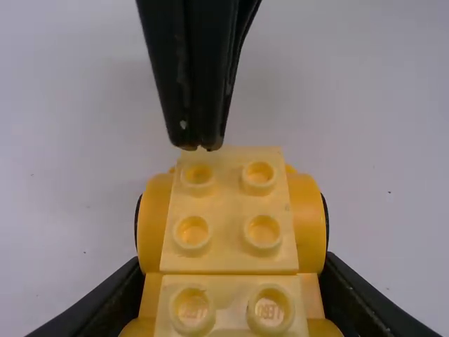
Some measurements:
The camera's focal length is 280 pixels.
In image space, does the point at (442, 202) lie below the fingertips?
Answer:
No.
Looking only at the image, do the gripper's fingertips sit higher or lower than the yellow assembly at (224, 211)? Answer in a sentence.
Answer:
In the image, the gripper's fingertips appear lower than the yellow assembly at (224, 211).
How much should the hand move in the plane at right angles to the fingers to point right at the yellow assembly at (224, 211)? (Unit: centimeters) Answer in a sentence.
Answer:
For a straight-on approach to the yellow assembly at (224, 211), shift the end effector 0.2 centimeters left and 3.2 centimeters up.
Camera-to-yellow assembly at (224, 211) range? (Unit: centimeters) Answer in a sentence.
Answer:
Along the camera's viewing axis, the yellow assembly at (224, 211) is 7.1 centimeters out.
